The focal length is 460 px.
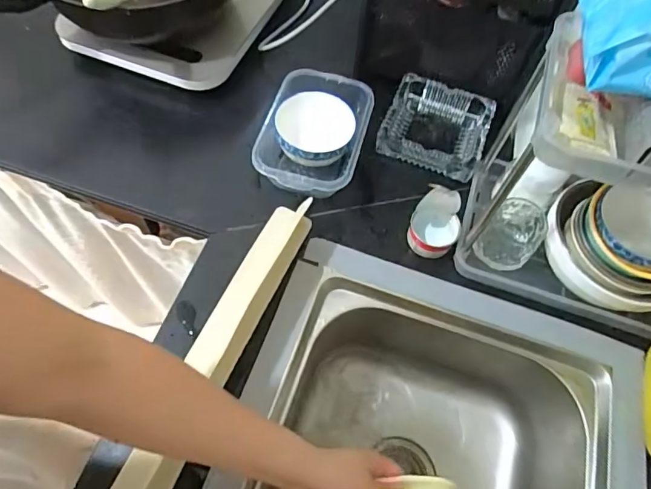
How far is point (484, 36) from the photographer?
62.8cm

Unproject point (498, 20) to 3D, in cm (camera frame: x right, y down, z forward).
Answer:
(22.6, -29.3, 60.3)

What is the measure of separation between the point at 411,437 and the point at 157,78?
2.202 ft

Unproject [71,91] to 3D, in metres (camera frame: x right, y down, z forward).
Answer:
(-0.422, -0.253, 0.765)

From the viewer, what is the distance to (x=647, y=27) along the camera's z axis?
34.8 cm

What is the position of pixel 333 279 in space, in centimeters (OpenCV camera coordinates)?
(1.1, 4.6, 59.9)

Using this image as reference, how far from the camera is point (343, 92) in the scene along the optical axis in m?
0.682

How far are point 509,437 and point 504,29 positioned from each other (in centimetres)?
55.8

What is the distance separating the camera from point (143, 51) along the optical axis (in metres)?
0.695

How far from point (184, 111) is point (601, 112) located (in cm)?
58.2

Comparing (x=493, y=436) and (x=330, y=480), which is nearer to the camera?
(x=330, y=480)

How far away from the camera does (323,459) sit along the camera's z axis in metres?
0.420

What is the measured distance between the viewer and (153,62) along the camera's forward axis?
69.5 centimetres

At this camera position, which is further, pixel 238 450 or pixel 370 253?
pixel 370 253

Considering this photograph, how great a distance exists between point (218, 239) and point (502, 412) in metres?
0.468

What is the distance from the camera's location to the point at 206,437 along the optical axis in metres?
0.378

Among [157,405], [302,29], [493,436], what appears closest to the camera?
[157,405]

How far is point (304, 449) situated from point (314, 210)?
1.073 feet

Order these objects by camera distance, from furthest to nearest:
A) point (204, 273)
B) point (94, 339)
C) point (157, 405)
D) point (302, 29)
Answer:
point (302, 29)
point (204, 273)
point (157, 405)
point (94, 339)

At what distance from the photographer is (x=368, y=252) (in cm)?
61.8

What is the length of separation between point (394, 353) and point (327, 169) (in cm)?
29.1

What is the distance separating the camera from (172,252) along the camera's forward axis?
783 millimetres

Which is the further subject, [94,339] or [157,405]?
[157,405]
